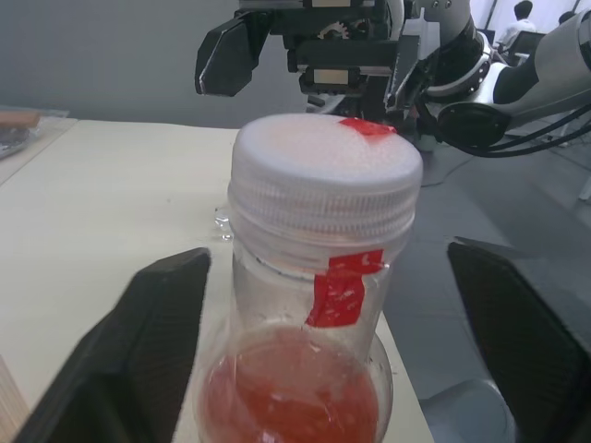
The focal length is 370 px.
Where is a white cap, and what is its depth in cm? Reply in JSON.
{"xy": [317, 185], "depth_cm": 6.1}
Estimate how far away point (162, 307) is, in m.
0.067
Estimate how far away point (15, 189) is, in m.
0.401
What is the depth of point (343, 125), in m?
0.085
